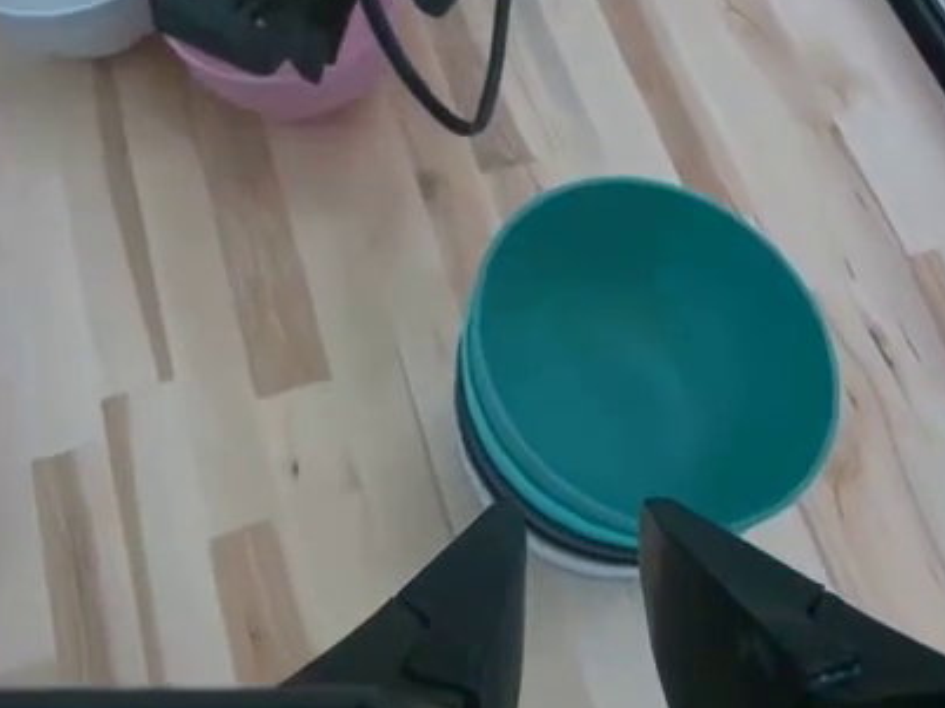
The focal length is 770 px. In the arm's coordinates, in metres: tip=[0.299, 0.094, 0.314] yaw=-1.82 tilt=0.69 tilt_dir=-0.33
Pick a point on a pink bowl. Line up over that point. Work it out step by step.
Pink bowl: pixel (278, 95)
Spot straight below the gripper: (488, 618)
Error right in the picture ≈ -0.137 m
Error up in the picture ≈ 0.313 m
Picture right, in the arm's axes = (cos(yaw), sin(yaw)) = (cos(-1.82), sin(-1.82)) = (-0.247, -0.969)
Picture up, in the arm's axes = (-sin(yaw), cos(yaw)) = (0.969, -0.247)
Move = error right × picture right + error up × picture up = -0.137 × (-0.247, -0.969) + 0.313 × (0.969, -0.247) = (0.337, 0.055) m
Target = tip + move = (0.299, 0.094) + (0.337, 0.055) = (0.636, 0.149) m
Length of the move = √(0.337² + 0.055²) = 0.341 m
Lined up to begin with (within 0.02 m)? 0.341 ≥ 0.02, so no
